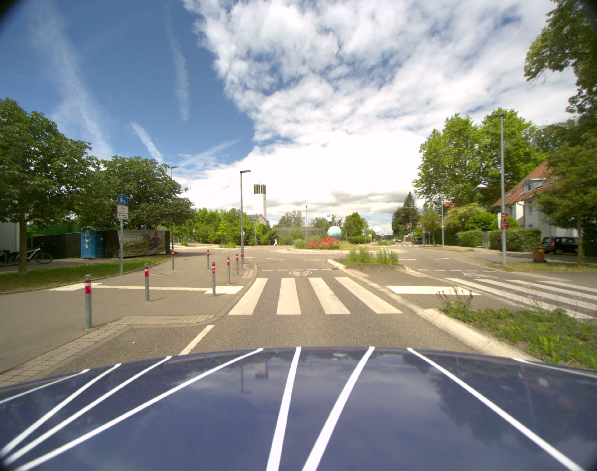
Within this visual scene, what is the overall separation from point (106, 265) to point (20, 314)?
29.5 feet

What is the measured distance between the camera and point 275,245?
42.8 m

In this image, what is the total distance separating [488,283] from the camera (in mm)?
7770

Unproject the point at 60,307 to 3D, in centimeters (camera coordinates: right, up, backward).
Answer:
(-587, -177, -532)

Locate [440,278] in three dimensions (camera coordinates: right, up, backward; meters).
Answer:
(5.58, -1.71, -8.46)

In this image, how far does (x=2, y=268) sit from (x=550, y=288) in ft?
82.4

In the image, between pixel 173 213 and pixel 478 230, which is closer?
pixel 173 213

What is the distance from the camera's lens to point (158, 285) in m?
7.53

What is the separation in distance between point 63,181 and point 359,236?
5498 cm

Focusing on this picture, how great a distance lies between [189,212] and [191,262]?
193 inches

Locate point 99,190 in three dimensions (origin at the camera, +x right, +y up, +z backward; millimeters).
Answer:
(-8447, 1904, -9241)

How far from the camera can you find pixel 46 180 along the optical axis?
8389mm

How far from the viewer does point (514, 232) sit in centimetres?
2092

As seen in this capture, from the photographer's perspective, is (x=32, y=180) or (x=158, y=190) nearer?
(x=32, y=180)

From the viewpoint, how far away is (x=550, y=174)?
1091 centimetres

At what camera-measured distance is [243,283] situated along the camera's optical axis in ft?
26.3

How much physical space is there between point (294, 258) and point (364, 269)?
7.74 m

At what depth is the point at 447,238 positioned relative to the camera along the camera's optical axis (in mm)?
39928

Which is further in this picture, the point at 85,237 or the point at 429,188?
the point at 429,188

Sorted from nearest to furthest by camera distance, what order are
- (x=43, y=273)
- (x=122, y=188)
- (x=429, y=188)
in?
(x=43, y=273), (x=122, y=188), (x=429, y=188)

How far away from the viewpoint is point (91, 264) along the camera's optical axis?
13158 mm

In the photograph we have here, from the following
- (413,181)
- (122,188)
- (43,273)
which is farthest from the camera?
(413,181)

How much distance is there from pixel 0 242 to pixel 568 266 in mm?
32935
